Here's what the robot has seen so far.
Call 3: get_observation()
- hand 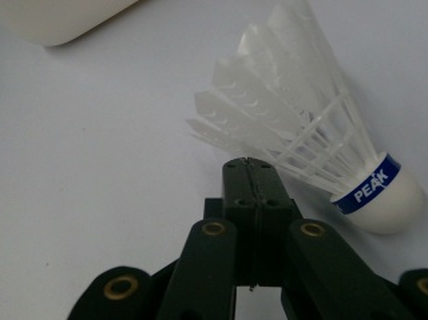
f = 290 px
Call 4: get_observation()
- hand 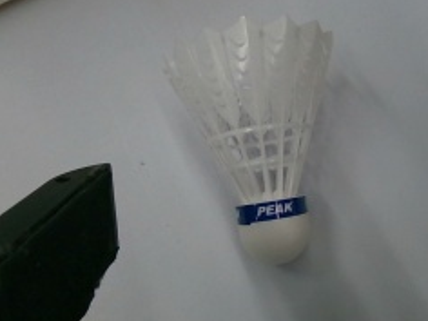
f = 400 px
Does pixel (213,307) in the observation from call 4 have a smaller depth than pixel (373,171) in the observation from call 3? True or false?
false
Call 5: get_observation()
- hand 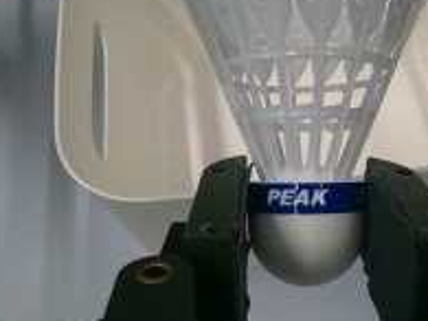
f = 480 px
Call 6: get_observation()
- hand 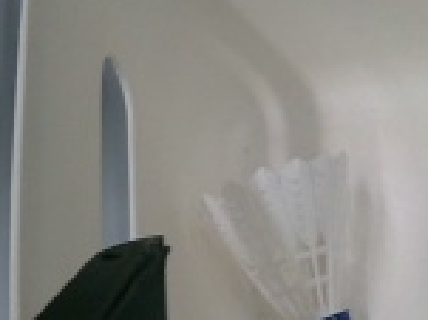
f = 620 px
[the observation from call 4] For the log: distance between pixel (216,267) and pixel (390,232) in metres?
around 0.068 m
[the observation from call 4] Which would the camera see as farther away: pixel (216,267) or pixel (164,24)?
pixel (164,24)
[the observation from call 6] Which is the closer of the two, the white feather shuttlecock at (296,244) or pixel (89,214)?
pixel (89,214)
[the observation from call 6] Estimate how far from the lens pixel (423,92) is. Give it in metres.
around 0.277 m
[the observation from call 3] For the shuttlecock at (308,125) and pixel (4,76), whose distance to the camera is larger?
pixel (4,76)
